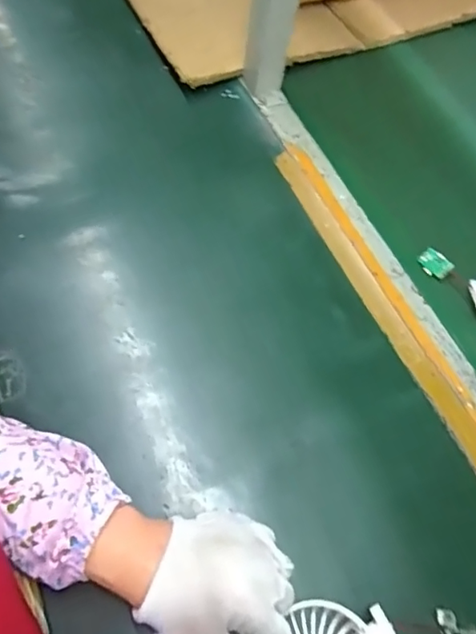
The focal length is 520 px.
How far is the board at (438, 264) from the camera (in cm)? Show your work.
Edges: (422, 252), (448, 276)
True size ≈ 3.8 cm
Size in pixels = √((448 - 422)² + (276 - 252)²) = 35 px
Depth = focal length × true size / size in pixels = 520 × 3.8 / 35 = 56.5 cm
